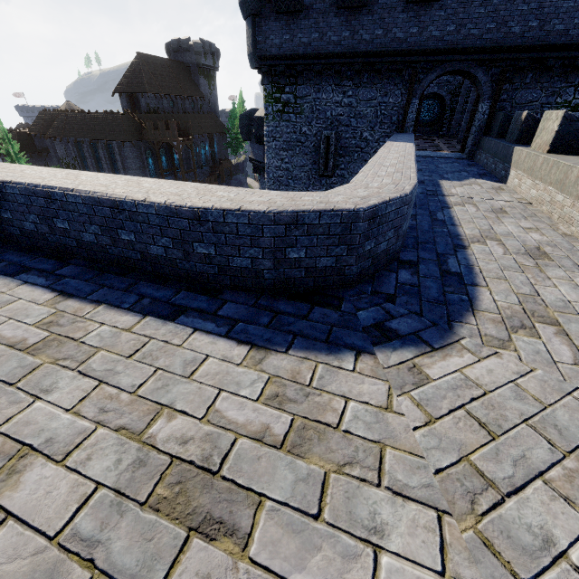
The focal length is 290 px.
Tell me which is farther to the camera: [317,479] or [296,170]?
[296,170]

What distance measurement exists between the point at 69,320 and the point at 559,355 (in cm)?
483

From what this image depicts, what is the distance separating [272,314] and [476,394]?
77.1 inches

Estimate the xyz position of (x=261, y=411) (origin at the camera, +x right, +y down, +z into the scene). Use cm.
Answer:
(-21, 90, 214)

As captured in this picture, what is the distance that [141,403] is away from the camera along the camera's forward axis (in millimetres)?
2195

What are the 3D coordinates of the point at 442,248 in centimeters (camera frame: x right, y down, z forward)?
(253, -68, 478)

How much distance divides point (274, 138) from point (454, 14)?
9822 millimetres

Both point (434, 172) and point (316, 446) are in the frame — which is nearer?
point (316, 446)

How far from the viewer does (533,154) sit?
25.7 ft

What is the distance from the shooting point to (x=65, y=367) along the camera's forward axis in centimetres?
249

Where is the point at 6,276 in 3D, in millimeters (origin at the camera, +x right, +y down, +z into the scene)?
(-3658, -170, 3746)

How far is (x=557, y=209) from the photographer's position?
6.16 metres

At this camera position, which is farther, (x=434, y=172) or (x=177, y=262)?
(x=434, y=172)

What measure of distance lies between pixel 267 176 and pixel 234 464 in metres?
19.2

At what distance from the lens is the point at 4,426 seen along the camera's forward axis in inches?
78.2

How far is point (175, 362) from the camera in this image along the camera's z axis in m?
2.53

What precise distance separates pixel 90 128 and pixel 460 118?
48.1 meters

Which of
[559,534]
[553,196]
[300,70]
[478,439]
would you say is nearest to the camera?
[559,534]

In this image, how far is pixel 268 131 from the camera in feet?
57.5

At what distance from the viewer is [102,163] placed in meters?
43.7

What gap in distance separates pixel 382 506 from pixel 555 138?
1013 centimetres

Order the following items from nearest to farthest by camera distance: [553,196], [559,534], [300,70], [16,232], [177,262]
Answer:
[559,534], [177,262], [16,232], [553,196], [300,70]

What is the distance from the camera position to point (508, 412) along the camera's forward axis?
2158 millimetres
